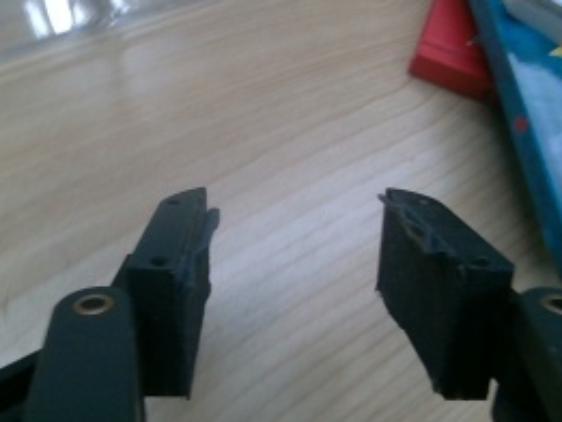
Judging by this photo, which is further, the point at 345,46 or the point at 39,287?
the point at 345,46

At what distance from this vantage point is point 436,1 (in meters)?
0.199

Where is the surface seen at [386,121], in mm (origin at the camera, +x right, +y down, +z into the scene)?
(38, -32, 173)

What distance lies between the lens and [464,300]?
0.074m

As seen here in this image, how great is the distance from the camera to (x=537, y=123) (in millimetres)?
143

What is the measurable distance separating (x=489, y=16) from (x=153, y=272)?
15.6 cm

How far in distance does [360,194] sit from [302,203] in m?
0.020

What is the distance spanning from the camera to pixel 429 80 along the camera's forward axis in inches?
7.29

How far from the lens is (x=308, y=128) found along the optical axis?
0.542 ft

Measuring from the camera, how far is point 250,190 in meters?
0.149

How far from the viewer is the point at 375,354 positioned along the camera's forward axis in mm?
129

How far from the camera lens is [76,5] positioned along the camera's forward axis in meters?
0.176

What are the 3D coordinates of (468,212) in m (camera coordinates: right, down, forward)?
(0.062, 0.000, 0.159)

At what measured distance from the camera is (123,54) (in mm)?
168

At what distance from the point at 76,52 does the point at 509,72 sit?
0.486 ft

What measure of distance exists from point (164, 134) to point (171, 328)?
3.68 inches

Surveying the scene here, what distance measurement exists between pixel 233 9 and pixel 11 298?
13.7 centimetres

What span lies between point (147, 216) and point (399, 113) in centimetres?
9.9

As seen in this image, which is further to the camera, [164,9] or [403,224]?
[164,9]

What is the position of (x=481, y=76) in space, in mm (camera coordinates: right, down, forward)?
(73, -49, 177)

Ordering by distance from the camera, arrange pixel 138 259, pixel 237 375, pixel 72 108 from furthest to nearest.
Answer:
pixel 72 108 > pixel 237 375 > pixel 138 259

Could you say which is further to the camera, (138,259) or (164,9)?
(164,9)

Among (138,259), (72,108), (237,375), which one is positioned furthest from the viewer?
(72,108)
